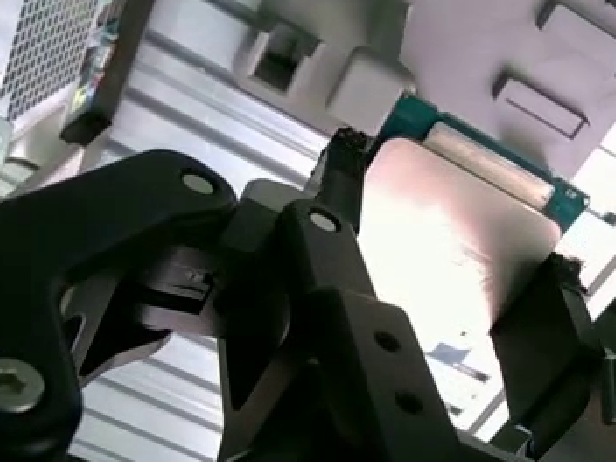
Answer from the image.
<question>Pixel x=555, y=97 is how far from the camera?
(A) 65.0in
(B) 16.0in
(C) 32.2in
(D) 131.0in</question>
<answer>(B) 16.0in</answer>
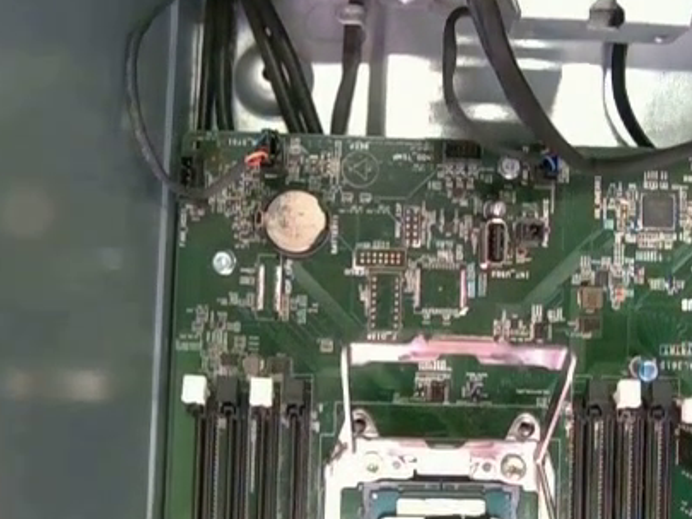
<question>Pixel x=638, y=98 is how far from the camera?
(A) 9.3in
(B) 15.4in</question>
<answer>(A) 9.3in</answer>
